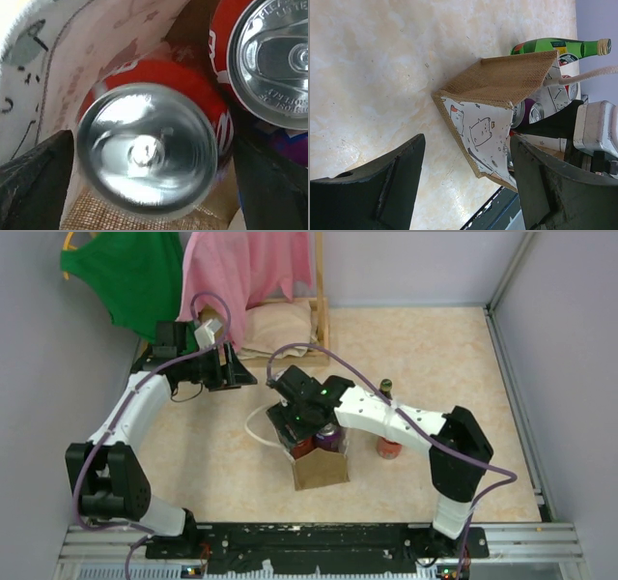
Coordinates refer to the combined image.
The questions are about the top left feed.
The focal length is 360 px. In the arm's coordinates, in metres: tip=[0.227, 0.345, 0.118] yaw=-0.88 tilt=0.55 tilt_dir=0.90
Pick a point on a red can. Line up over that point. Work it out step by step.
Red can: at (146, 155)
Where the gripper would land: (155, 134)
Offset right in the picture ≈ 0.001 m
Offset up in the picture ≈ 0.006 m, after correcting for the viewing angle (in raw pixels, the point is below the landing spot)
Picture right, in the arm's axes = (cos(yaw), sin(yaw)) = (cos(-0.88), sin(-0.88)) = (0.637, -0.771)
Picture up, in the arm's axes = (-sin(yaw), cos(yaw)) = (0.771, 0.637)
Move = offset right × picture right + offset up × picture up = 0.001 × (0.637, -0.771) + 0.006 × (0.771, 0.637) = (0.005, 0.003) m
New position = tip + move = (0.227, 0.345) + (0.005, 0.003) = (0.232, 0.348) m
Length of the move = √(0.005² + 0.003²) = 0.006 m
Lined up before the move (within 0.02 m)? 0.006 < 0.02, so yes
